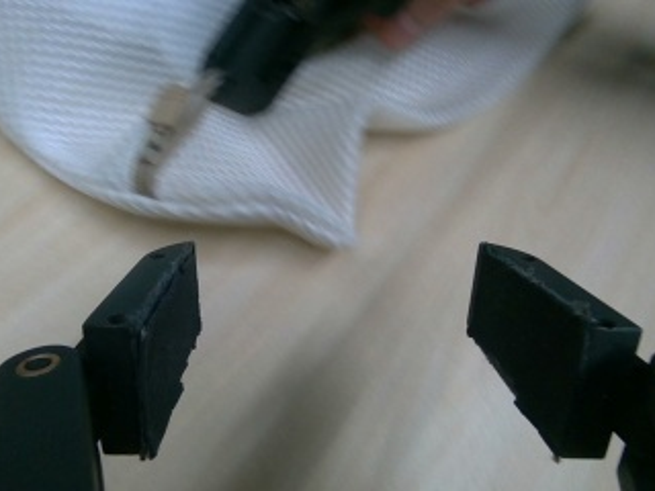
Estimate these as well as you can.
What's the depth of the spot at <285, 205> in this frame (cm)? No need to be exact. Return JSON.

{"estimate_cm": 16}

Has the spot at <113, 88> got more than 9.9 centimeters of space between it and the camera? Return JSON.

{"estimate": true}

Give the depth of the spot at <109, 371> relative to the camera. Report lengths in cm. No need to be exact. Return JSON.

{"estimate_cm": 6}

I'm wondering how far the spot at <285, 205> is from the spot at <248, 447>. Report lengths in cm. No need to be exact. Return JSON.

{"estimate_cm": 8}

